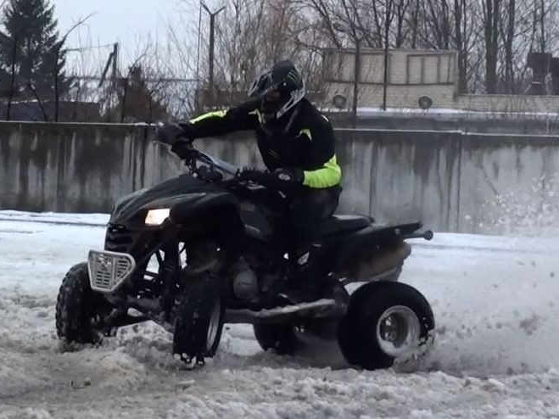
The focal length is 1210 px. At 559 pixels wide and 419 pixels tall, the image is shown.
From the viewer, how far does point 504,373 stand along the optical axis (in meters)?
7.46

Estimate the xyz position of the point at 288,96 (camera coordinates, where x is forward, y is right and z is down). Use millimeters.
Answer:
(7336, 56, -684)

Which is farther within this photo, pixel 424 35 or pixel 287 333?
pixel 424 35

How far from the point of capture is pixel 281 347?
26.8 feet

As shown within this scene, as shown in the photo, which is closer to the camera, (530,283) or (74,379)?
(74,379)

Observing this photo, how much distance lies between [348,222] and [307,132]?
72cm

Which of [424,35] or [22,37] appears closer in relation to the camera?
[22,37]

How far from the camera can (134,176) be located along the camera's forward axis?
19.6 m

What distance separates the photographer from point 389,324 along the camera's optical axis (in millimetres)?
7714

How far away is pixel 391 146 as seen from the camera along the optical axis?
60.1 feet

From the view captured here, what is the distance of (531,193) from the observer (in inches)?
675

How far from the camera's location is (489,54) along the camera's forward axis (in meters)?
54.2

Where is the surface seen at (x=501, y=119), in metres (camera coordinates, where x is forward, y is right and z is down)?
(33.62, 6.15, -2.50)

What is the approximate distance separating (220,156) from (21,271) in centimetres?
819

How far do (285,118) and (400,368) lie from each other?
5.62 feet

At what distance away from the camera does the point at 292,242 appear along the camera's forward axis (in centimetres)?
743

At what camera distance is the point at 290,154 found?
7.46 meters

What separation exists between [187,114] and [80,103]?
10.3 feet

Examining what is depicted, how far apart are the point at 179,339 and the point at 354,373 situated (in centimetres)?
107

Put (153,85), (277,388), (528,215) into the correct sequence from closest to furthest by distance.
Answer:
(277,388), (528,215), (153,85)

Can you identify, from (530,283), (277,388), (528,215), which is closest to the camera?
(277,388)

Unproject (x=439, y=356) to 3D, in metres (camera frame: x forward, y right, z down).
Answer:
(7.89, 1.04, 0.96)

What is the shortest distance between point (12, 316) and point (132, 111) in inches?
667
